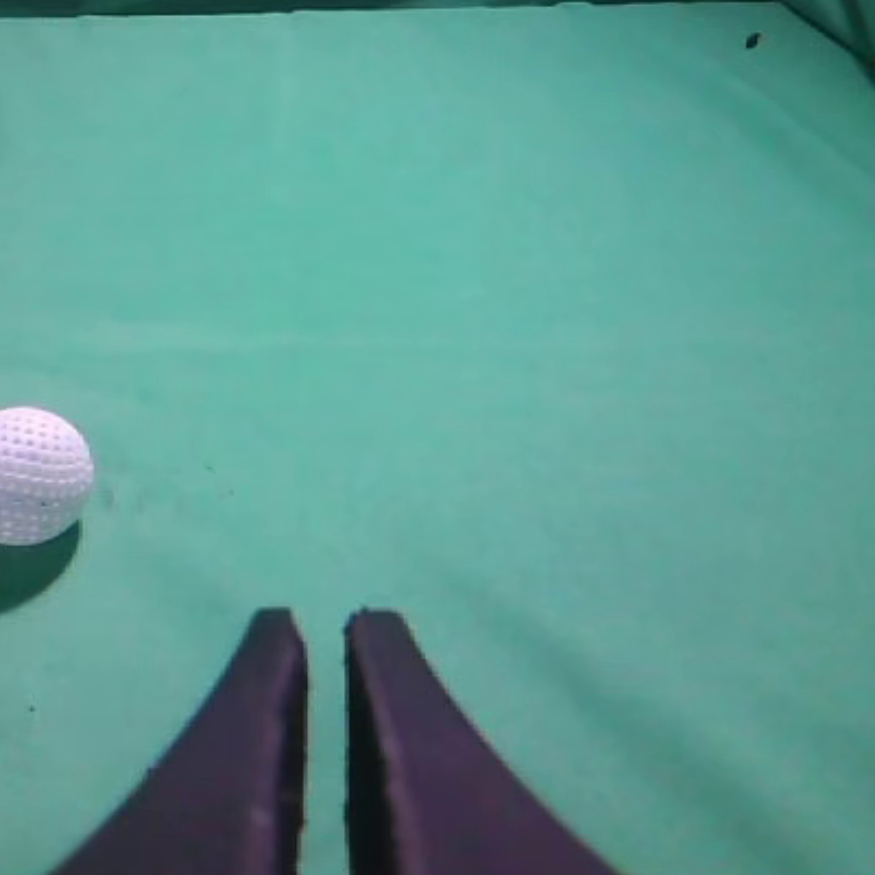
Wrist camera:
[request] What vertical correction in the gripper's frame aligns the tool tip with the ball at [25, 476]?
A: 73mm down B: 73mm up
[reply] A
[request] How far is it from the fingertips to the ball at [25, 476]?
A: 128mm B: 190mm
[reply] B
